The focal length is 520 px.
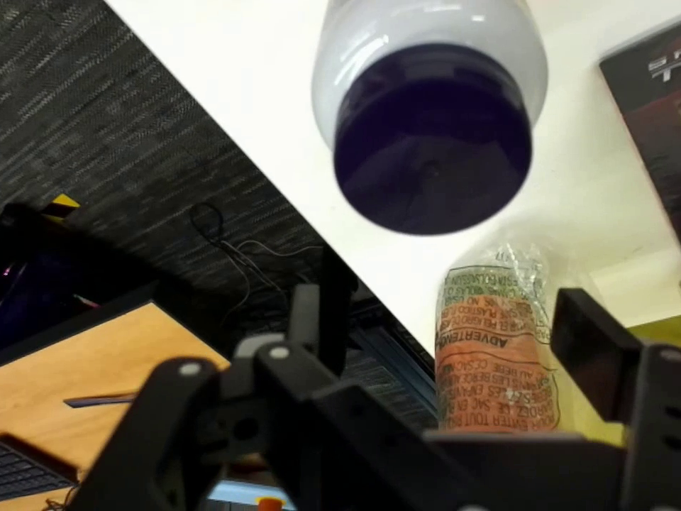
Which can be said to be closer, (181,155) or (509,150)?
(509,150)

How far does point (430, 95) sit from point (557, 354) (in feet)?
0.32

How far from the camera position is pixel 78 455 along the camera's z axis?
2.306ft

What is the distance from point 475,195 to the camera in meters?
0.13

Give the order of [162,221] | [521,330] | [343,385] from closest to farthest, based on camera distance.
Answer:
[343,385], [521,330], [162,221]

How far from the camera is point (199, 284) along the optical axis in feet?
5.17

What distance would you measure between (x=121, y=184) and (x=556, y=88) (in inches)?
50.13

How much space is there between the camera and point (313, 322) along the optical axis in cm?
13.5

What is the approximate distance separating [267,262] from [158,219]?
0.31 m

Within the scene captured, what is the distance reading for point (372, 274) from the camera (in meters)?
0.31

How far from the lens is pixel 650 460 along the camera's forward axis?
79 mm

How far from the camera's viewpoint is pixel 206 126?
1.16 m

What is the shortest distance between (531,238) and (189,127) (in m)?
1.03

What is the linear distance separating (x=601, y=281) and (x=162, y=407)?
10.89 inches

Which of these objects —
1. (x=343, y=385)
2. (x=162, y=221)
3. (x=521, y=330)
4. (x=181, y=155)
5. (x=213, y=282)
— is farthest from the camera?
(x=213, y=282)

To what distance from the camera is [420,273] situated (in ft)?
1.02

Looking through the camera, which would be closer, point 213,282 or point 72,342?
point 72,342

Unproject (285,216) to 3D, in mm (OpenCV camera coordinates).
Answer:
(-142, -102, 1340)

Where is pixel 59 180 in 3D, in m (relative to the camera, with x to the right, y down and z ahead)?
(-0.715, -0.191, 1.329)

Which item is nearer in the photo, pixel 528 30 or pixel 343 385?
pixel 343 385

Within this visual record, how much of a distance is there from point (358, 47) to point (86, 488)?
10.3 cm

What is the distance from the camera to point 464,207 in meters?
0.13

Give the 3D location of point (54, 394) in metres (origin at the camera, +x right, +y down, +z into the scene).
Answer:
(-0.320, 0.157, 0.586)
